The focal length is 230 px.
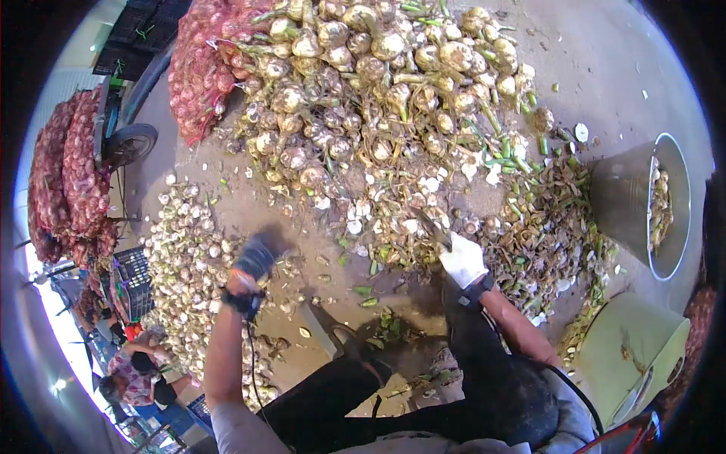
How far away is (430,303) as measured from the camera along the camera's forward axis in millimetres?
610

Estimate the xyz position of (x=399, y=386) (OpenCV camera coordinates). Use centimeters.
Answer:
(11.0, 53.7, 68.2)

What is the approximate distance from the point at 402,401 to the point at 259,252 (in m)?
0.731

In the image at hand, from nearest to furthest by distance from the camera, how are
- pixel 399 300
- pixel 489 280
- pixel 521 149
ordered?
pixel 489 280
pixel 521 149
pixel 399 300

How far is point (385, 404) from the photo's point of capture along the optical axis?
719 millimetres

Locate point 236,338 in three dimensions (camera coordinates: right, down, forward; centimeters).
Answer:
(-23.2, 18.5, 33.3)

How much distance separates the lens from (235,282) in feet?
1.152

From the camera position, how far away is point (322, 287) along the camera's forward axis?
0.684 metres

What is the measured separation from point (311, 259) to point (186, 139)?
0.710 m

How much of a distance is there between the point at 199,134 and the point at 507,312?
1.073 meters

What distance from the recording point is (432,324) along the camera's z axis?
2.035 ft

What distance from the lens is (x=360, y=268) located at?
2.083 ft

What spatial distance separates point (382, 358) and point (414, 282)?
286 millimetres

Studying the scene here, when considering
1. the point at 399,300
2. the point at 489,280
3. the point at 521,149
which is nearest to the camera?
the point at 489,280

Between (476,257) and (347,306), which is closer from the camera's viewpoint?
(476,257)

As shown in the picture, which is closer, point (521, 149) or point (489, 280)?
point (489, 280)

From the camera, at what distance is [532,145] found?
464mm

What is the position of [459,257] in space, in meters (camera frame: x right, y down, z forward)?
(0.179, 0.047, 0.426)

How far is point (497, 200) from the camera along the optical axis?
518 millimetres

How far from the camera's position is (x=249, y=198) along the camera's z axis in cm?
70.4

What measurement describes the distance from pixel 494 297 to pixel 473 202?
0.818ft

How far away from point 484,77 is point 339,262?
1.998 feet

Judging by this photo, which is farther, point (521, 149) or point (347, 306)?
point (347, 306)
